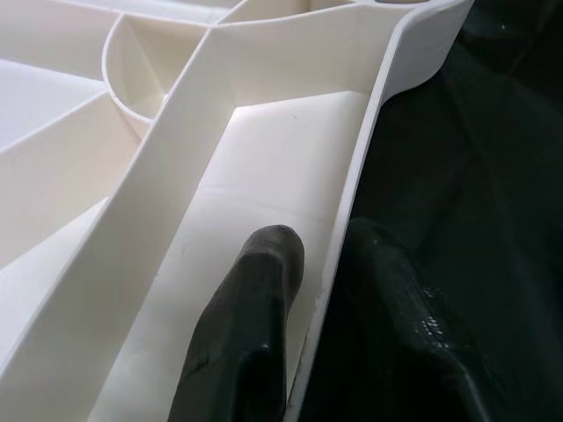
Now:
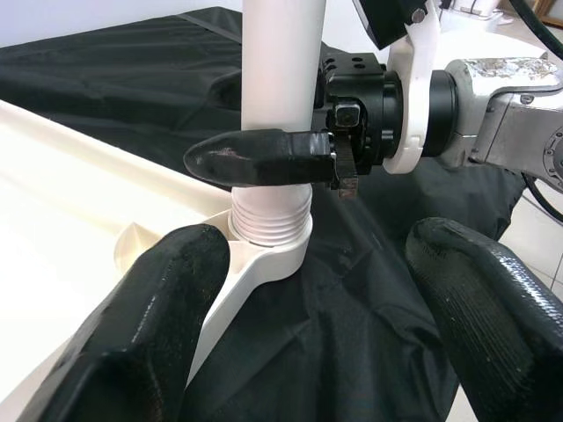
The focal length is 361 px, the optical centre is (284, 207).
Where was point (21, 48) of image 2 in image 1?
out of view
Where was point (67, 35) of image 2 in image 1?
out of view
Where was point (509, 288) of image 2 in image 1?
on the gripper
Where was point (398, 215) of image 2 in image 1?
out of view
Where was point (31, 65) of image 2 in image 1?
out of view
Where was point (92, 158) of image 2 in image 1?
out of view
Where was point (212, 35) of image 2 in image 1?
out of view
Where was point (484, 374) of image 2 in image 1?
on the gripper
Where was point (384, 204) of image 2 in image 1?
out of view
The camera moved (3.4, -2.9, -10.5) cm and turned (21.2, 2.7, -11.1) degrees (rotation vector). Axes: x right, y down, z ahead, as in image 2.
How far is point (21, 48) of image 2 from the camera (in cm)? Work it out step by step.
Match in image 1: out of view, so can't triangulate
Depth by eye ≈ 46.2 cm
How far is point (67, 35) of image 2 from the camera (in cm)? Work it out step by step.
Match in image 1: out of view, so can't triangulate
Depth by eye ≈ 52.8 cm
